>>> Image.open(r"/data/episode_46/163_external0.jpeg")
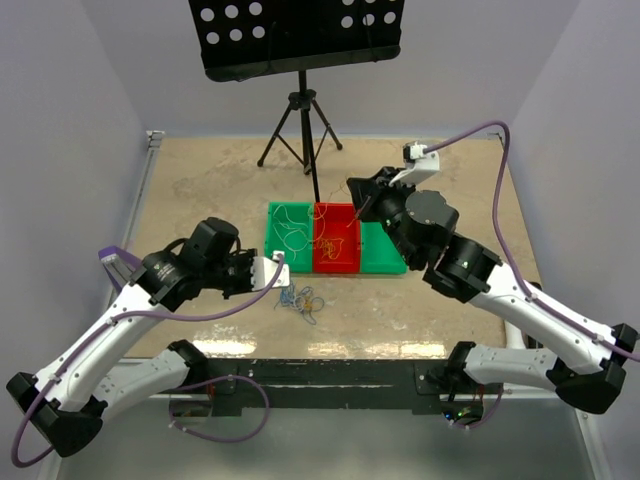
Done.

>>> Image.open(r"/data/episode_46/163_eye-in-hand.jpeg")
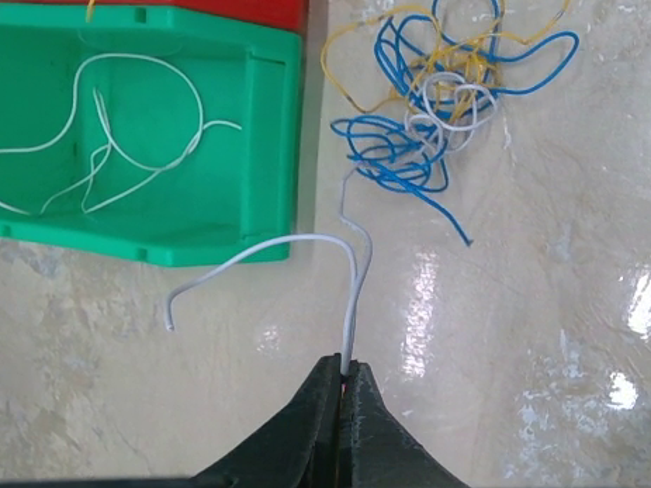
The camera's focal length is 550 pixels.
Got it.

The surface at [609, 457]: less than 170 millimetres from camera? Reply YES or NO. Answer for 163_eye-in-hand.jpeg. NO.
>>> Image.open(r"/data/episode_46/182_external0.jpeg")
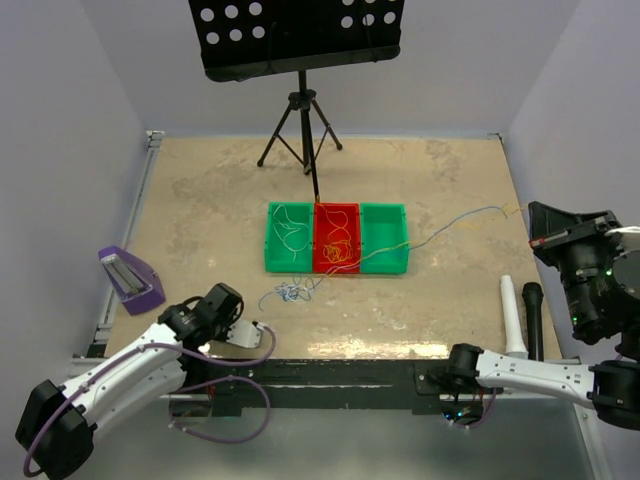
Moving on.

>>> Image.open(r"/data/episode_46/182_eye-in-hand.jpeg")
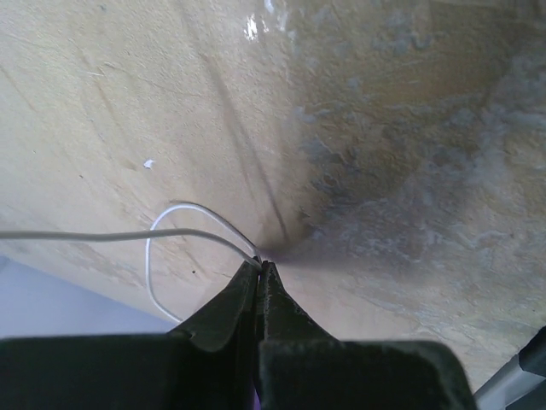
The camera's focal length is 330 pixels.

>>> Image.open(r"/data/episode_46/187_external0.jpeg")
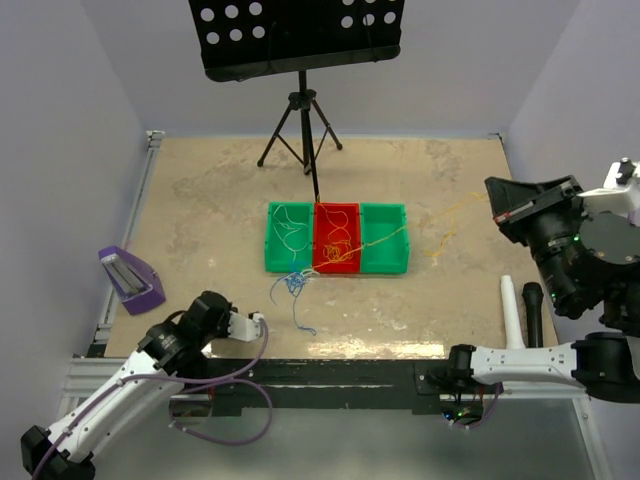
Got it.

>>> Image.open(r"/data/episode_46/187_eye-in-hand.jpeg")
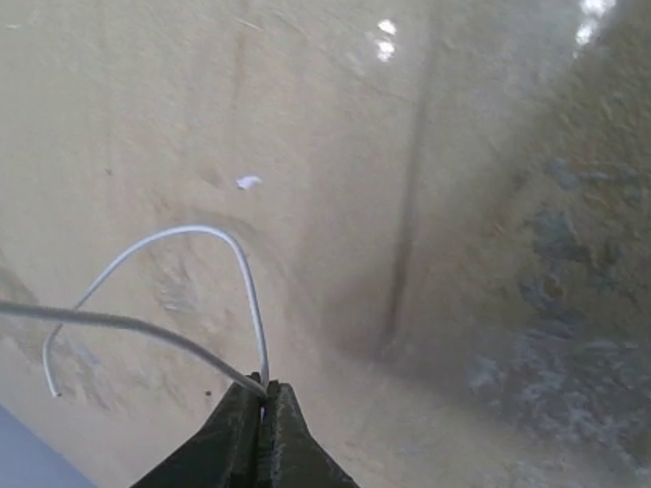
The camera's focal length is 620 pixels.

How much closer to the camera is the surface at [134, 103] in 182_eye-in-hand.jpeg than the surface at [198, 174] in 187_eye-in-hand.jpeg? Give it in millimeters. 56 millimetres.
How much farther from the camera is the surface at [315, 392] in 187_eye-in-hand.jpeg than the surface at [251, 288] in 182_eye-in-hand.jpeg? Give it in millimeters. 71 millimetres.
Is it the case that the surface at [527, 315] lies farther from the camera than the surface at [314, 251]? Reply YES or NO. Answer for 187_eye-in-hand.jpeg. NO.
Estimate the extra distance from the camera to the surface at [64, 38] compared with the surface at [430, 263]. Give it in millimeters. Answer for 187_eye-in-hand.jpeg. 37 millimetres.
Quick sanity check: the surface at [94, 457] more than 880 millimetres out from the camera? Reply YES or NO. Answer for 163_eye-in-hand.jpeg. NO.
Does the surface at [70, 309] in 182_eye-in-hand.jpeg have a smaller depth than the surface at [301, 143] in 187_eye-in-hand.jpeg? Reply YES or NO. NO.
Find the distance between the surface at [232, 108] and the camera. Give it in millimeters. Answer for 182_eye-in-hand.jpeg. 87 millimetres.
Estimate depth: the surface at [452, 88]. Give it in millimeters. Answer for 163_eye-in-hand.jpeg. 292 millimetres.
